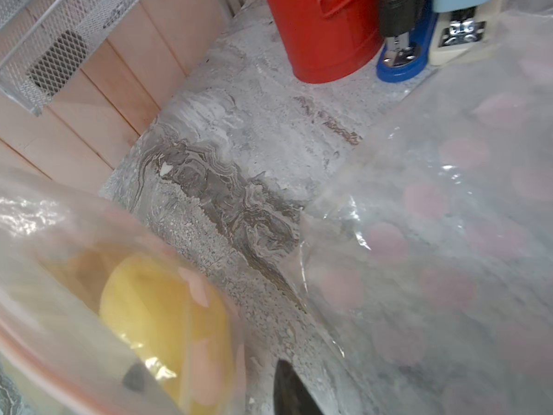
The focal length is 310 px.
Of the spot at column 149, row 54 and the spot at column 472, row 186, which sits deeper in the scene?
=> The spot at column 149, row 54.
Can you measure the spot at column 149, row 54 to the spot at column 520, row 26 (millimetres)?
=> Approx. 421 mm.
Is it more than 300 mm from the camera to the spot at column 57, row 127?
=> Yes.
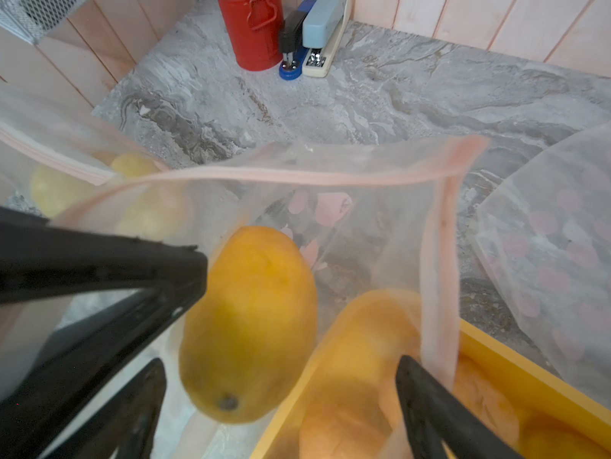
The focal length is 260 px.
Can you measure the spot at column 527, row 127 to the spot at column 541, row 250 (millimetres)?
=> Approx. 149 mm.
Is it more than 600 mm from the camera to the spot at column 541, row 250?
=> No.
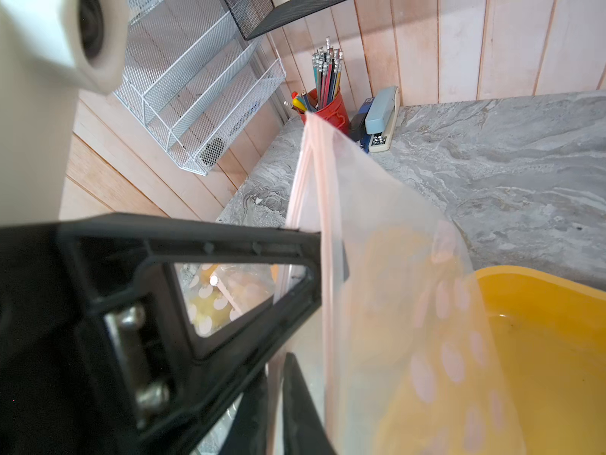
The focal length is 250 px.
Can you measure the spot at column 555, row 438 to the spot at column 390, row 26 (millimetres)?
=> Approx. 592 mm.
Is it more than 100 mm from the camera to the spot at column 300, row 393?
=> No.
